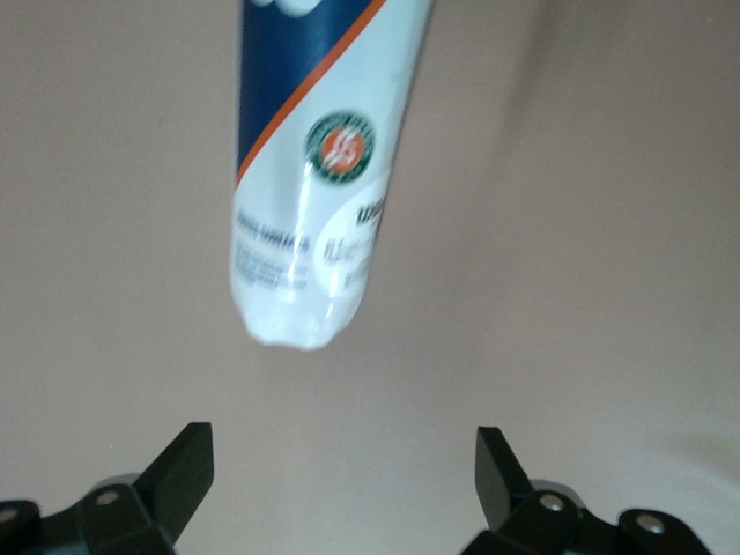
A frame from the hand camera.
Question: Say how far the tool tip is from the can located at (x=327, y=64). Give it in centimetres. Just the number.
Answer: 13.8

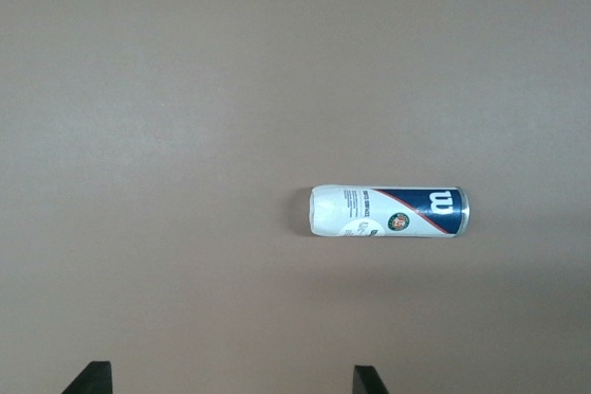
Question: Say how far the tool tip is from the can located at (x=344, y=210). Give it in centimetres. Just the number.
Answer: 43.3

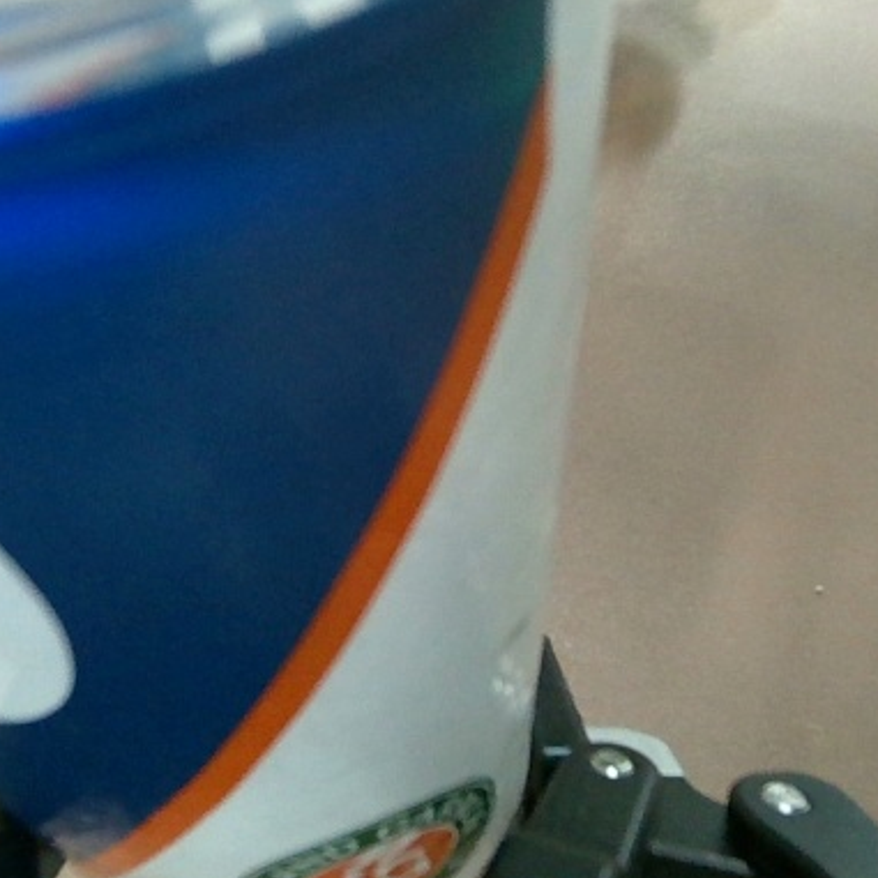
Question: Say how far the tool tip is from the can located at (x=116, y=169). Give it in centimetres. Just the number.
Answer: 13.9

